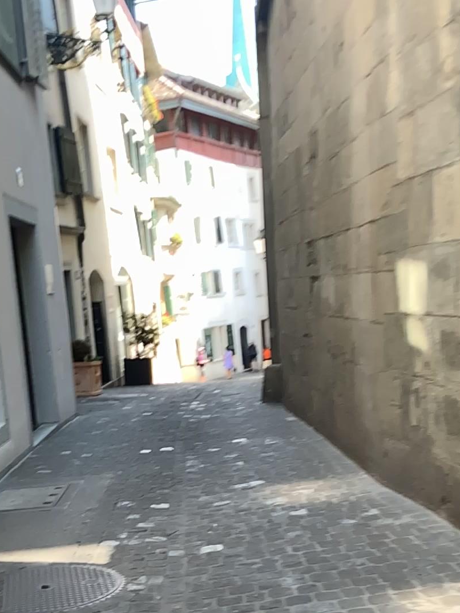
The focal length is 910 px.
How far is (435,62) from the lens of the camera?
4.45 meters

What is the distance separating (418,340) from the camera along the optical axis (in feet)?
15.8

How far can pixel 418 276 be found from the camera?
15.7 feet

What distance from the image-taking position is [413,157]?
15.7 ft

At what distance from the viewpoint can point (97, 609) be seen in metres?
3.69

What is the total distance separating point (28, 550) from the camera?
463cm

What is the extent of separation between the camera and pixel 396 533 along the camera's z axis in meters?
4.39

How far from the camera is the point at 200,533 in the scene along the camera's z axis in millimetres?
4795
